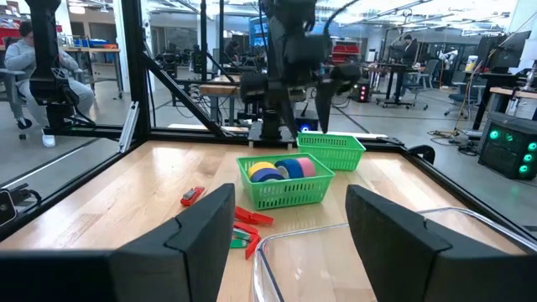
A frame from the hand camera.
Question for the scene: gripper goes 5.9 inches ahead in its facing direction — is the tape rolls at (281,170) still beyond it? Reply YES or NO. YES.
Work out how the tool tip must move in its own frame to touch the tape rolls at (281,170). Right 0.5 inches; down 5.6 inches; forward 13.3 inches.
